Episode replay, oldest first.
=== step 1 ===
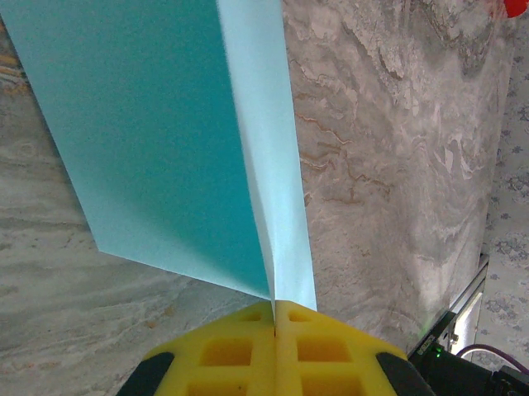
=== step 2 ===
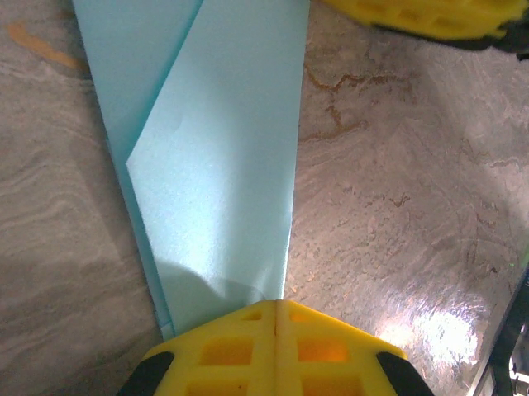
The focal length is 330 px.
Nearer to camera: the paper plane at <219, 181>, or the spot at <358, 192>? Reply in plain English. The closer one is the paper plane at <219, 181>.
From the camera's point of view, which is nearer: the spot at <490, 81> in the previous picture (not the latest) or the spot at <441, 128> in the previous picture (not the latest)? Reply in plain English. The closer one is the spot at <441, 128> in the previous picture (not the latest).
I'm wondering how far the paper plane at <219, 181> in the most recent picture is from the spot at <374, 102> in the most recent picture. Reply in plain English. Straight line: 76 mm.
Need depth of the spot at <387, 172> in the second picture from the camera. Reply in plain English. Roughly 132 mm from the viewpoint.
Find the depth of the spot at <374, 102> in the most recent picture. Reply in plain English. Approximately 124 mm.
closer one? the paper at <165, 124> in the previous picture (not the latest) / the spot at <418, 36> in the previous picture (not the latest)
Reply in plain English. the paper at <165, 124> in the previous picture (not the latest)
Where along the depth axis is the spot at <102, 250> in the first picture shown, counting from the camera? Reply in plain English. I'd say 99 mm.
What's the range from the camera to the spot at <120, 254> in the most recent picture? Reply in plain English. Roughly 70 mm.
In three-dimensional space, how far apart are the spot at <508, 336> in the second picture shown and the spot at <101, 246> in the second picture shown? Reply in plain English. The distance is about 281 mm.
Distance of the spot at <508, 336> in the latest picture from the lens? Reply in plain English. Estimated at 232 mm.
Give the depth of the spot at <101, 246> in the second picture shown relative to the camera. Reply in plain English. 67 mm or so.
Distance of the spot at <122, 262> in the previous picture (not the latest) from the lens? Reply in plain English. It's roughly 106 mm from the lens.
